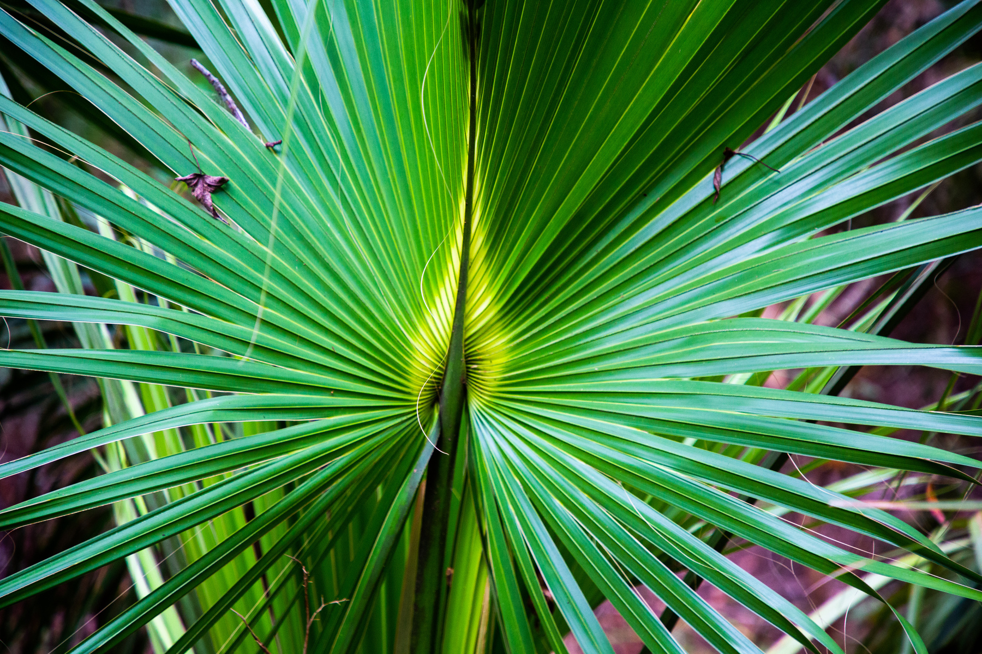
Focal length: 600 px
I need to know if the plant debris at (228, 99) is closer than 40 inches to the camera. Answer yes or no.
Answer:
yes
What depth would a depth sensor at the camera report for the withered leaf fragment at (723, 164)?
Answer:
18 inches
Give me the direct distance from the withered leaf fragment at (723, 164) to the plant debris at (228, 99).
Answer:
15 inches
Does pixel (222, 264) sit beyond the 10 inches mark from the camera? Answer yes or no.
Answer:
yes
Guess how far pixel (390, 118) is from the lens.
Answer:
18 inches
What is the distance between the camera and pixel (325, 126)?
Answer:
18 inches
